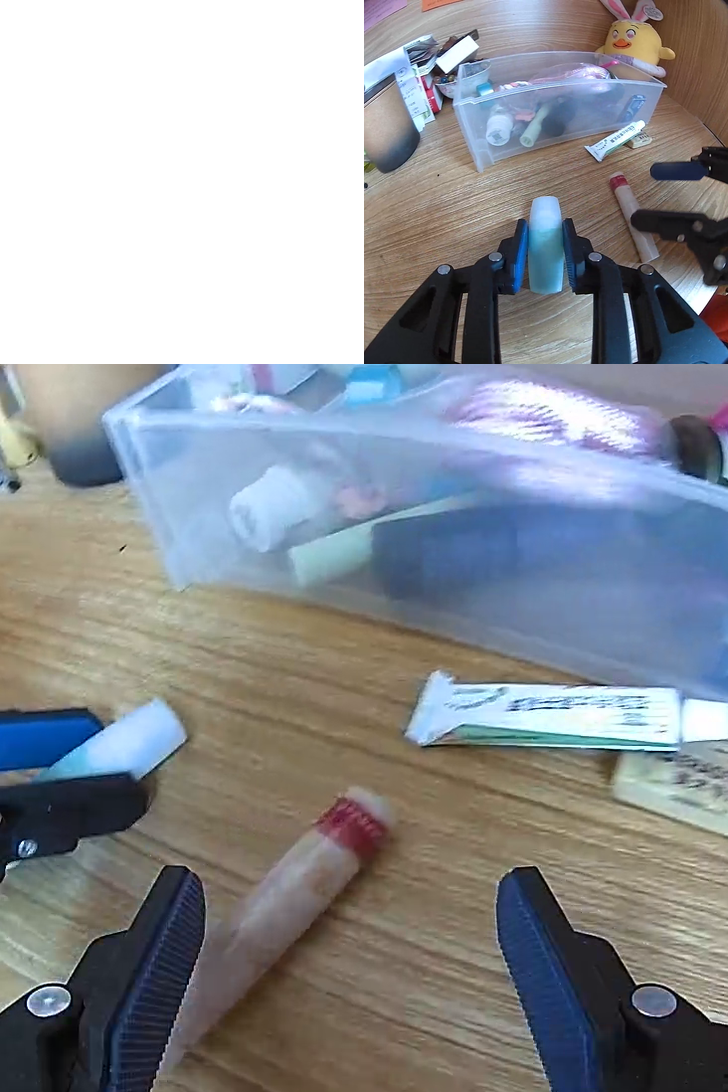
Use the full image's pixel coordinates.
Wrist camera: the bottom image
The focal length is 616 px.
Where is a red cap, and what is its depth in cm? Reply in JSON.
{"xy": [355, 824], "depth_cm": 14.1}
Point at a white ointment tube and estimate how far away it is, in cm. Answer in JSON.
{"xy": [558, 714], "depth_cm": 14.6}
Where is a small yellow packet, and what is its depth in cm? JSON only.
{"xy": [686, 789], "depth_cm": 13.6}
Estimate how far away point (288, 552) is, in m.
0.19
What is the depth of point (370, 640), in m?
0.20
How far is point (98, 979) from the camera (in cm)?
7.8
